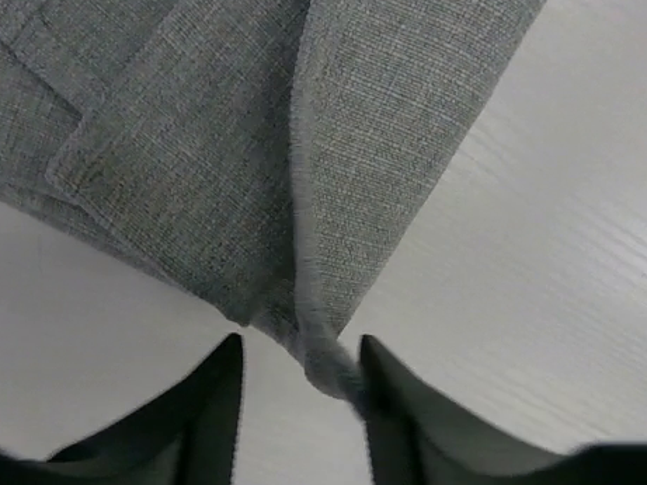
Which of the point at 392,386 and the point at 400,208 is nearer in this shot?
the point at 392,386

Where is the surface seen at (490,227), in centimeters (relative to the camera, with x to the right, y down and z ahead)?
(5.4, -0.5, 17.9)

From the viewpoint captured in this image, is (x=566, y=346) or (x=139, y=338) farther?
(x=566, y=346)

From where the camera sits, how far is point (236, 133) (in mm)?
142

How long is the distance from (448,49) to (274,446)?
0.14 m

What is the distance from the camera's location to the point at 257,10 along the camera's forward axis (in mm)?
139

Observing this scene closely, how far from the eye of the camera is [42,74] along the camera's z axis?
14.4cm

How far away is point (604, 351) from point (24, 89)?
20.7 centimetres

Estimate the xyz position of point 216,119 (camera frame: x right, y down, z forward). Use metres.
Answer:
(-0.027, -0.031, 0.141)

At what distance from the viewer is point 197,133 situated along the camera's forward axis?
14.1 cm

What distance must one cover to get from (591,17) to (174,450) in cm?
16.0

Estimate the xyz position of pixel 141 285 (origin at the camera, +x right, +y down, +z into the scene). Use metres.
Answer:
(-0.057, 0.013, 0.169)

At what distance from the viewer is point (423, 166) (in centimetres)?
14.7

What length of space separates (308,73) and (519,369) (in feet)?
0.43

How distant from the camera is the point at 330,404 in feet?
0.63

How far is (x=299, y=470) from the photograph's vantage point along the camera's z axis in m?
0.20

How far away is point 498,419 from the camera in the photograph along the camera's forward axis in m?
0.20

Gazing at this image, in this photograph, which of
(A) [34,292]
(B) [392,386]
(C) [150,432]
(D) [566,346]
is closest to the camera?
(C) [150,432]

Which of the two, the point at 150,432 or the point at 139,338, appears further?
the point at 139,338

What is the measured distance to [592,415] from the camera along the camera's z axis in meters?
0.21

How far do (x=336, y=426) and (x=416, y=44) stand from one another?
13.0 centimetres

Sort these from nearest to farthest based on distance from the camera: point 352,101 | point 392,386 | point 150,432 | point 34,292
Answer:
1. point 150,432
2. point 392,386
3. point 352,101
4. point 34,292
